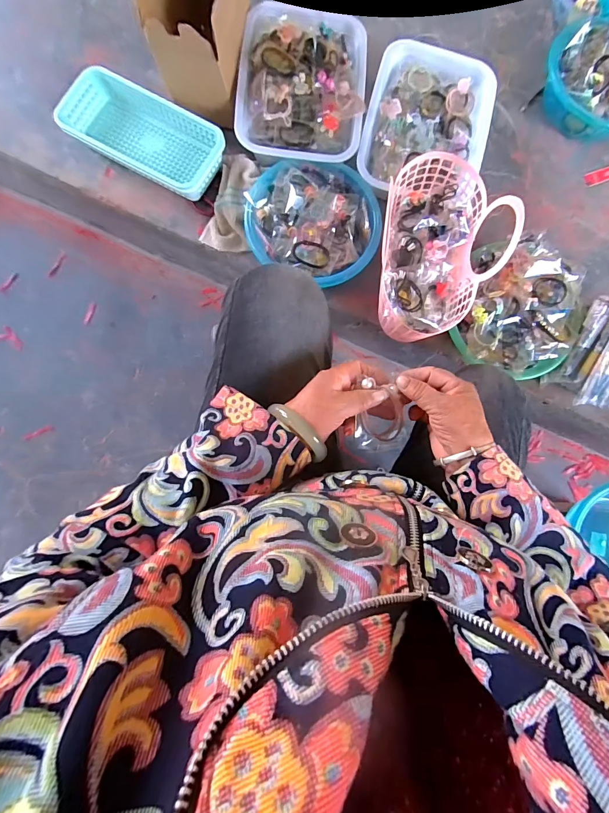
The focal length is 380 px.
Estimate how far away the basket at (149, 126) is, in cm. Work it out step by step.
Edges: (64, 93), (218, 172)
Real size ≈ 30.1 cm
Apparent size = √((218 - 64)² + (172 - 93)²) = 173 px
Depth = focal length × real size / apparent size = 380 × 30.1 / 173 = 66.1 cm
